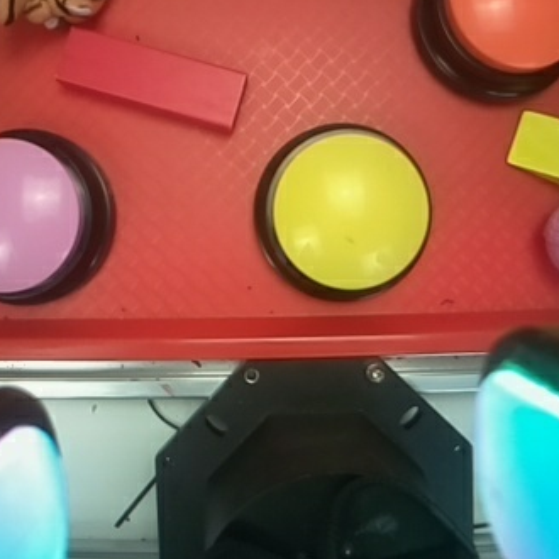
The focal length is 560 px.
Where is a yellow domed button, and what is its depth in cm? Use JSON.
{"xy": [346, 210], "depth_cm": 23.8}
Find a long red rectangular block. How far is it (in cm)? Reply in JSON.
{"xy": [151, 82], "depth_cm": 26.3}
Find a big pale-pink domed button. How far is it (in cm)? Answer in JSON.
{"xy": [14, 217], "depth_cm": 23.1}
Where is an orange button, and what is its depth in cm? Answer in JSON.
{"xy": [512, 7], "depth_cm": 25.5}
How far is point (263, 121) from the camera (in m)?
0.277
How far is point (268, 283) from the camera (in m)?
0.273
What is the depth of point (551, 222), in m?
0.265
